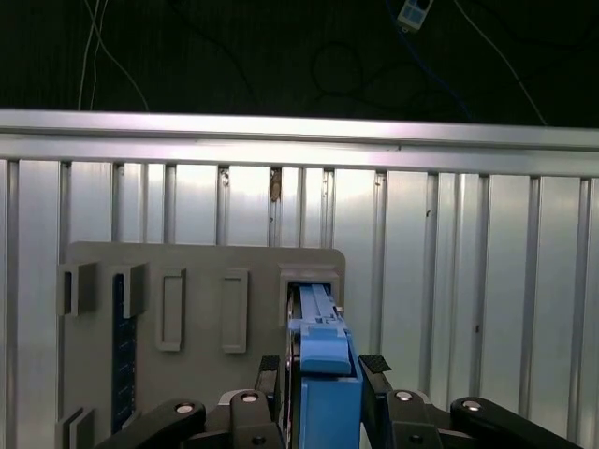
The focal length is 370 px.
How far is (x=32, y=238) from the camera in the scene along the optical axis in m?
0.280

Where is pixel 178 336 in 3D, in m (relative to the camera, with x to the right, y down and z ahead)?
(-0.086, 0.078, 0.266)

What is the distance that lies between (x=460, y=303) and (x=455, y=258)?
0.035m

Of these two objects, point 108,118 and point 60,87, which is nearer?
point 108,118

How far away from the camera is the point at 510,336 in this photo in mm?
286

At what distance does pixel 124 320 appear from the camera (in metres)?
0.257

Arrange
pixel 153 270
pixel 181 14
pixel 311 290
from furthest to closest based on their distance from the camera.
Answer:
pixel 181 14 > pixel 153 270 > pixel 311 290

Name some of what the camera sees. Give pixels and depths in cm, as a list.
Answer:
- slatted metal table (468, 280): 28.5 cm
- disk (327, 402): 12.3 cm
- fixture (200, 280): 27.3 cm

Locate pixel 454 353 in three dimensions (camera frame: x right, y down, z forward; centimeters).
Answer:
(12.2, 9.6, 28.6)

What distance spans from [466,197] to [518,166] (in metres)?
0.047

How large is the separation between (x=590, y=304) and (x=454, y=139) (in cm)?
16.7

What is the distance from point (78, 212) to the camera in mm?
280

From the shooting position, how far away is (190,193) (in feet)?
0.922

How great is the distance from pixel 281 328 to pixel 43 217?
19.9cm

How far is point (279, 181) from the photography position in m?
0.285

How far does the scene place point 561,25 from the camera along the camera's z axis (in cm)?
109.8

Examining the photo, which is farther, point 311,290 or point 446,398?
point 446,398

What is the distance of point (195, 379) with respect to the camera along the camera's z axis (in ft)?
0.901
